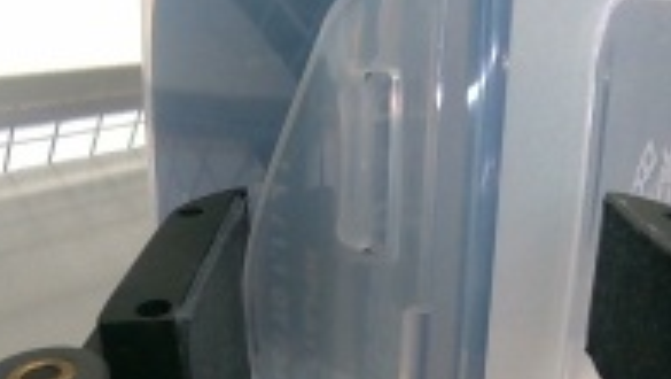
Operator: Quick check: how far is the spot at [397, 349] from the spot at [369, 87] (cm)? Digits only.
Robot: 3.6
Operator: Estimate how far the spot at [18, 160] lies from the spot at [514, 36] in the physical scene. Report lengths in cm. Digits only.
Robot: 38.5
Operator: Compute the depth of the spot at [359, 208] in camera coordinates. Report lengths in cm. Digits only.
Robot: 10.5
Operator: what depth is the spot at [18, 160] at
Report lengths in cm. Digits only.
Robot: 43.1
